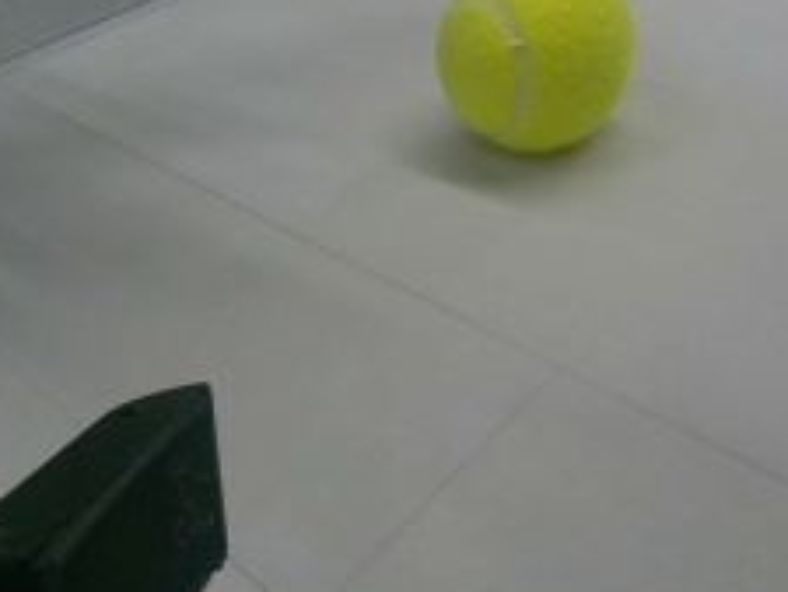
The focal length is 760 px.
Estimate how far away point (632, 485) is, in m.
0.178
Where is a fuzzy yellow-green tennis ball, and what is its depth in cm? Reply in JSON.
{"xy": [537, 26], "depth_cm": 23.1}
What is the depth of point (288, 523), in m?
0.178
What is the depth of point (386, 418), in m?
0.198
